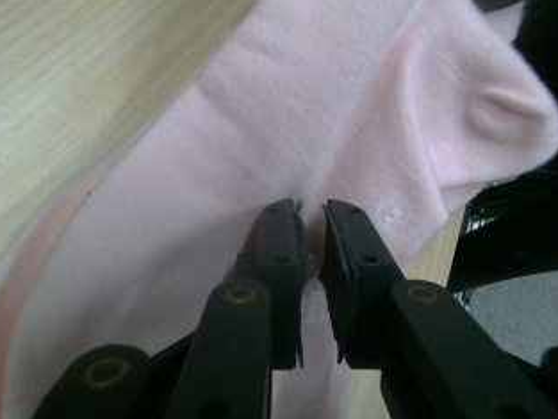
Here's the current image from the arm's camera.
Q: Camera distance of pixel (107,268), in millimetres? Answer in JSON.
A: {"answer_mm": 73}
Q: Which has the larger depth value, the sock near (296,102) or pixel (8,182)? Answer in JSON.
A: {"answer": "sock near (296,102)"}
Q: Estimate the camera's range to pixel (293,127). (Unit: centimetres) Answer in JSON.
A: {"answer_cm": 10.1}
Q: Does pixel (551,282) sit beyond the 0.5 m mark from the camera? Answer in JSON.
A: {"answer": true}
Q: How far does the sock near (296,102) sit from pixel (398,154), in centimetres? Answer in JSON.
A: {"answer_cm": 3.6}
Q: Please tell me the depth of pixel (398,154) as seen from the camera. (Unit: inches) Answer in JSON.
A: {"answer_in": 4.6}
